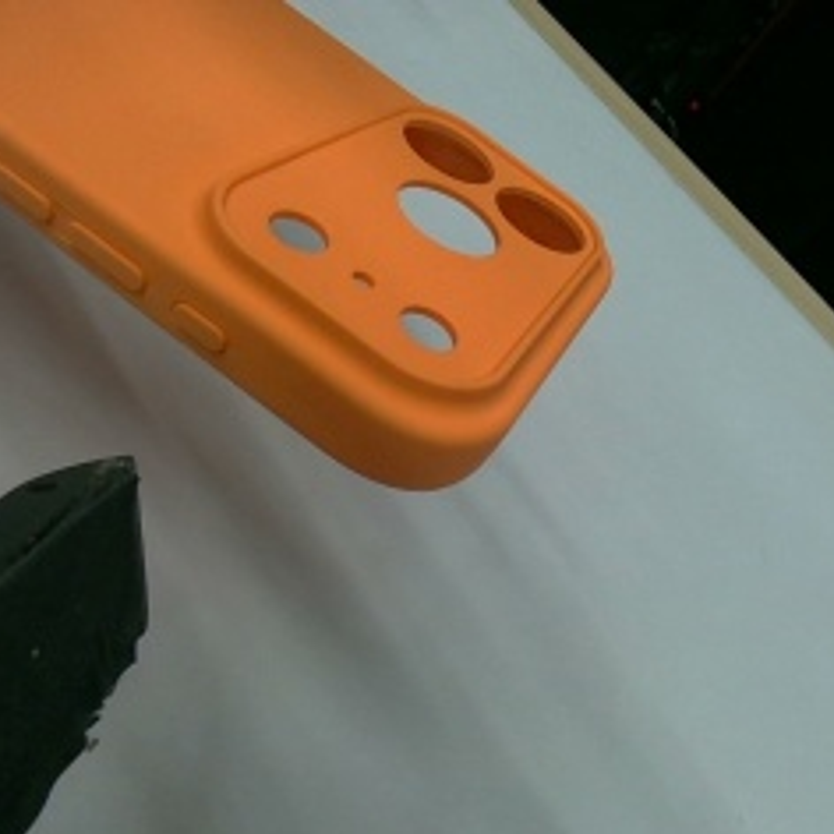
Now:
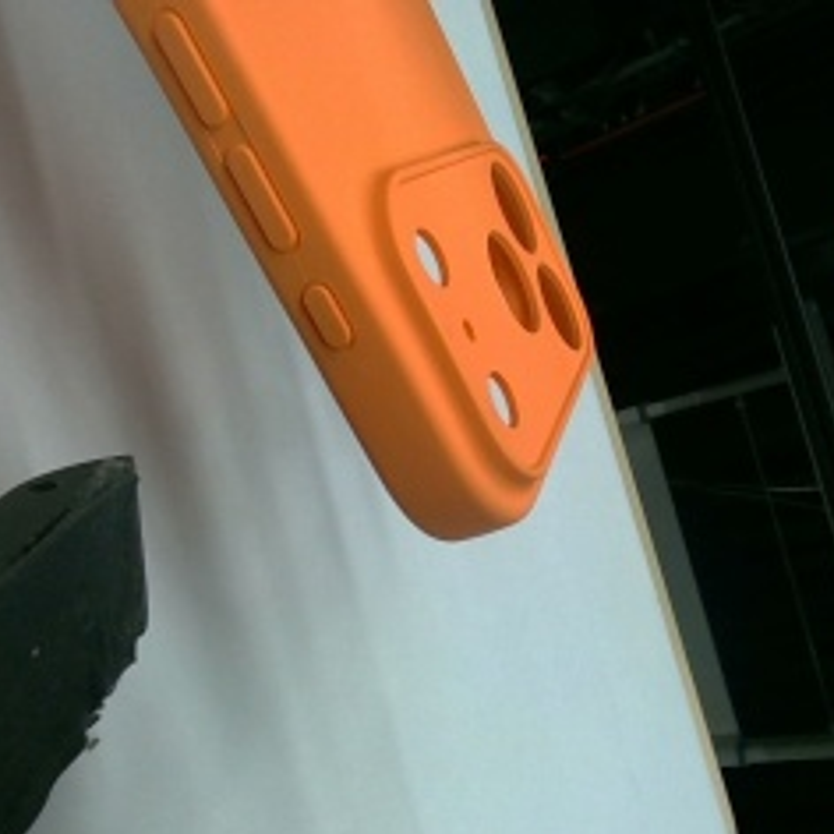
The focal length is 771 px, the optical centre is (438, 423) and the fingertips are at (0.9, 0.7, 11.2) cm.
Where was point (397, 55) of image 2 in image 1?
[254, 79]
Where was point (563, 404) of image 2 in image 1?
[551, 309]
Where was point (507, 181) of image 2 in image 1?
[438, 132]
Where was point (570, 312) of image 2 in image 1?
[566, 219]
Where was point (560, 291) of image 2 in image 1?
[542, 203]
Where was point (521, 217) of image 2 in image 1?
[465, 157]
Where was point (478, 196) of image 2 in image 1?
[382, 158]
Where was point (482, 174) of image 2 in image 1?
[388, 138]
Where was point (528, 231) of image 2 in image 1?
[480, 165]
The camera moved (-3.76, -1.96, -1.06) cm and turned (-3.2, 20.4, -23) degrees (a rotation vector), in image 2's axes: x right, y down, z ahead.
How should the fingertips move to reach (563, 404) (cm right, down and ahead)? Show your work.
Match in image 1: (551, 309)
Lens distortion: small
With the camera's turn undone = (551, 309) rotated by (3.2, -20.4, 23) degrees = (326, 264)
Disparity in x = 326 - 563 = -237 px
Pixels from centre = 326 - 438 = -112 px
Depth = (focal length * move right - pixels from centre * move ahead) / disparity = (771 * (-3.76) - (-112) * (-1.06)) / (-237) = (-2898.96 - 118.72) / (-237) = -3017.68 / (-237) = 12.7 cm
Right of the camera = (x - centre x) * depth / focal length = (563 - 438) * 12.7 / 771 = 2.1 cm
Down from the camera = (y - centre y) * depth / focal length = (404 - 423) * 12.7 / 771 = -0.3 cm
From the fingertips = (right, down, depth) - fingertips = (2.1, -0.3, 12.7) - (0.9, 0.7, 11.2) = (1.2, -1.0, 1.5) cm
Would closing now pinch that exact spot? no
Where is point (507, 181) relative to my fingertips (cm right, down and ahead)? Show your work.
Match in image 1: (438, 132)
Lens distortion: small
With the camera's turn undone = (438, 132) rotated by (3.2, -20.4, 23) degrees = (291, 39)
Disparity in x = 291 - 507 = -216 px
Pixels from centre = 291 - 438 = -147 px
Depth = (focal length * move right - pixels from centre * move ahead) / disparity = (771 * (-3.76) - (-147) * (-1.06)) / (-216) = (-2898.96 - 155.82) / (-216) = -3054.78 / (-216) = 14.1 cm
Right of the camera = (x - centre x) * depth / focal length = (507 - 438) * 14.1 / 771 = 1.3 cm
Down from the camera = (y - centre y) * depth / focal length = (181 - 423) * 14.1 / 771 = -4.4 cm
From the fingertips = (right, down, depth) - fingertips = (1.3, -4.4, 14.1) - (0.9, 0.7, 11.2) = (0.4, -5.1, 2.9) cm
Would closing now pinch that exact spot? no
